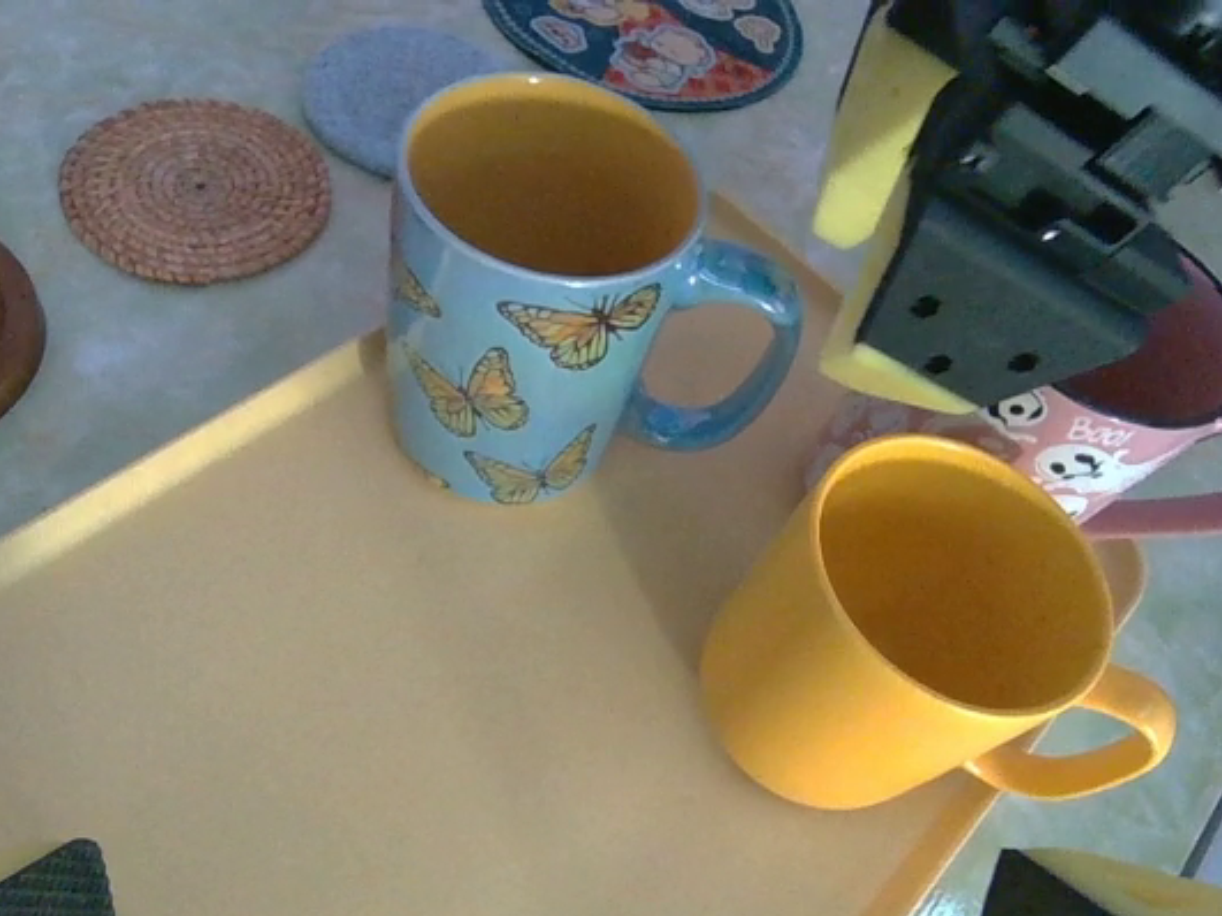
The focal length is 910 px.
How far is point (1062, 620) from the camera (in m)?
0.238
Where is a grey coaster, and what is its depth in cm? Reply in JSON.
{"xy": [371, 79], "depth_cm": 42.2}
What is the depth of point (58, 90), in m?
0.394
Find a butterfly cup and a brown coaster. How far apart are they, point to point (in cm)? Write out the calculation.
Butterfly cup: at (548, 208), depth ≈ 29.6 cm
Brown coaster: at (180, 189), depth ≈ 37.2 cm
Gap across the image ≈ 15.5 cm
Depth gap = 37.2 - 29.6 = 7.6 cm
Distance = √(gap across the image² + depth gap²) = √(15.5² + 7.6²) = 17.3 cm
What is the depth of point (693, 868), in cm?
27.5
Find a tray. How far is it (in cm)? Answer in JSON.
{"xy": [371, 726], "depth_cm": 28.0}
